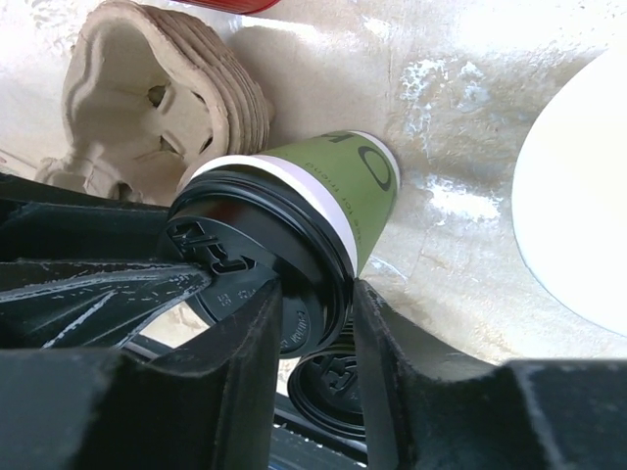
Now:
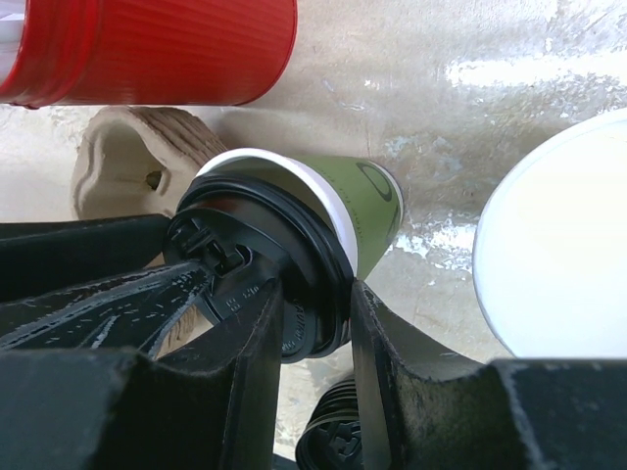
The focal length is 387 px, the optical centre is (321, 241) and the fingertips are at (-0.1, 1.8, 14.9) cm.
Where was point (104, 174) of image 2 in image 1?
[102, 82]
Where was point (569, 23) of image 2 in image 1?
out of view
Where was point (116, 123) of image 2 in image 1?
[119, 22]
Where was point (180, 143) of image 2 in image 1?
[193, 54]
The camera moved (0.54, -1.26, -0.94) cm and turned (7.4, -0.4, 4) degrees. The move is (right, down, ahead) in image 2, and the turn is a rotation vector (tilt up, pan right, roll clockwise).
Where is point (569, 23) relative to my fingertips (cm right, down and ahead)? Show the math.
Match in image 1: out of view, so can't triangulate
Depth ≈ 17.9 cm
Right of the camera ≈ 11.7 cm
Down from the camera ≈ -10.2 cm
Offset = (right, down, depth) - fingertips = (11.7, -10.2, 17.9) - (-0.1, 1.8, 14.9) = (11.8, -12.0, 3.0) cm
Between the fingers? no
